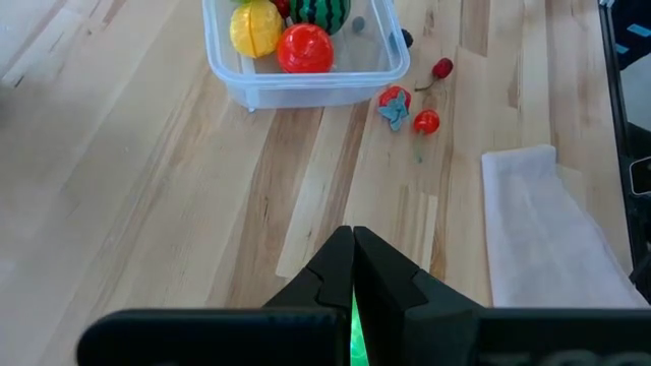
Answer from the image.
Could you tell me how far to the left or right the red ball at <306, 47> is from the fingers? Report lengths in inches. Left 1.2 in.
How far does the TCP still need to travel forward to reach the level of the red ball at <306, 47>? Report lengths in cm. 23.1 cm.
